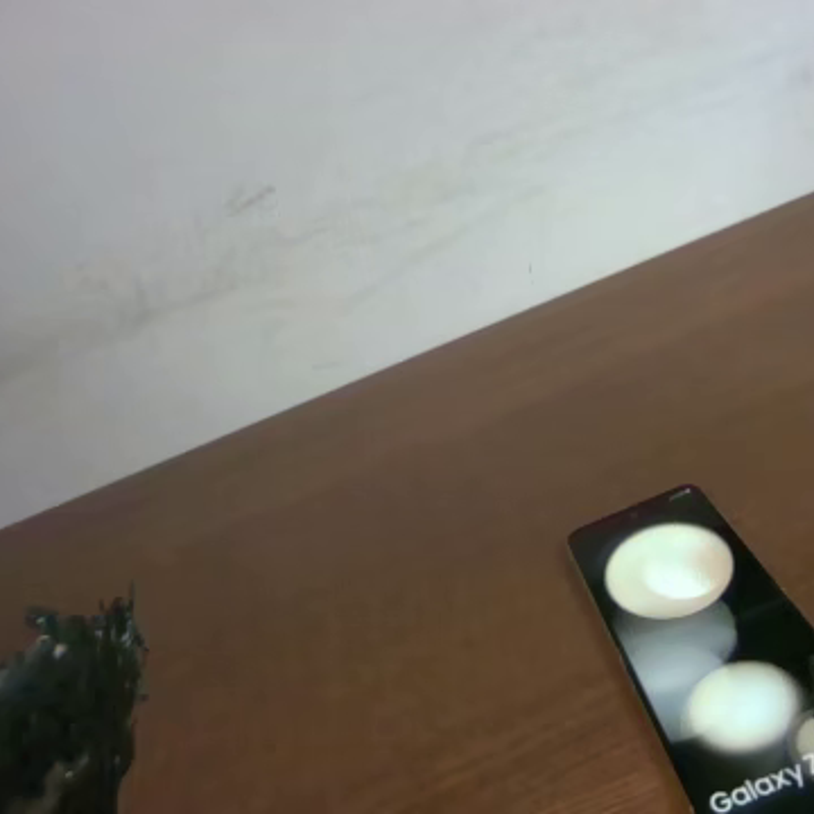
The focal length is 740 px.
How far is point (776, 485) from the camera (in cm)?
35.7
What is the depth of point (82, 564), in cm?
52.7
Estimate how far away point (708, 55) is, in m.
0.576
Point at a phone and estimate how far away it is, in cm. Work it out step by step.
Location: (715, 641)
Opposite edges: (642, 703), (808, 622)
Span in pixels = sqrt((808 - 642)^2 + (703 - 622)^2) = 185 px
Actual span: about 7.2 cm
Distance = focal length * actual span / span in pixels = 740 * 7.2 / 185 = 28.8 cm
